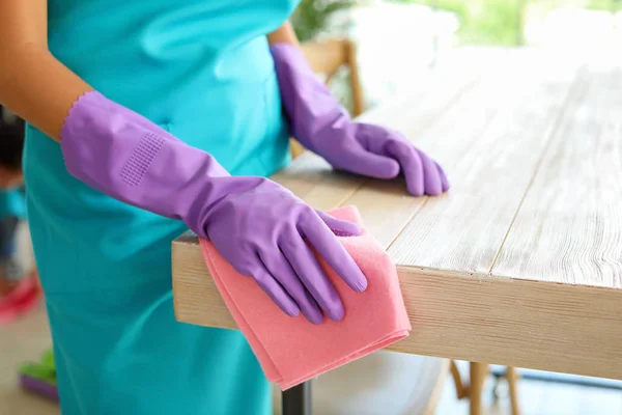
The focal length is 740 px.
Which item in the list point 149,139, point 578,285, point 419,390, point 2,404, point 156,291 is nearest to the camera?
point 578,285

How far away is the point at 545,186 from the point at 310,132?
0.34m

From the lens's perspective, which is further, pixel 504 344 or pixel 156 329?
pixel 156 329

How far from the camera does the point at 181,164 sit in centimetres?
79

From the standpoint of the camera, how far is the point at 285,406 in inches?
40.6

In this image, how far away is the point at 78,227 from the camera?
3.09 ft

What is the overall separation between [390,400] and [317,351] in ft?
2.44

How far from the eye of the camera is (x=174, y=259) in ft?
2.55

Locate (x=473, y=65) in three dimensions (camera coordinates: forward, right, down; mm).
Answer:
(1795, 393, -343)

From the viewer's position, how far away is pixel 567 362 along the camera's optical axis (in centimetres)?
68

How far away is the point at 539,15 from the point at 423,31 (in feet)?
1.81

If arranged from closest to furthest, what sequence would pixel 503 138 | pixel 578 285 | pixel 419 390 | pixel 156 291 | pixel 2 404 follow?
pixel 578 285 → pixel 156 291 → pixel 503 138 → pixel 419 390 → pixel 2 404

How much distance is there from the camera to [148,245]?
933mm

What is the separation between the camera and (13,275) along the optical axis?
258 cm

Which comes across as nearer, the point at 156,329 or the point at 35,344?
the point at 156,329

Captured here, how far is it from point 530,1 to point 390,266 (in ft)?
10.3

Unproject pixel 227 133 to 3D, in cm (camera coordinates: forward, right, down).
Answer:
(97, -11, -10)

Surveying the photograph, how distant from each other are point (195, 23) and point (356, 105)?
1267mm

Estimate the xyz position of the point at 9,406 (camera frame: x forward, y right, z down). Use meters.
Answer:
(1.99, -0.81, 0.53)

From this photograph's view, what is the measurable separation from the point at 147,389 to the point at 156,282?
0.14 m

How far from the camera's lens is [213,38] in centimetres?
93

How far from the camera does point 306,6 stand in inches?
131

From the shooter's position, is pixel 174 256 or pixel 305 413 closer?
pixel 174 256
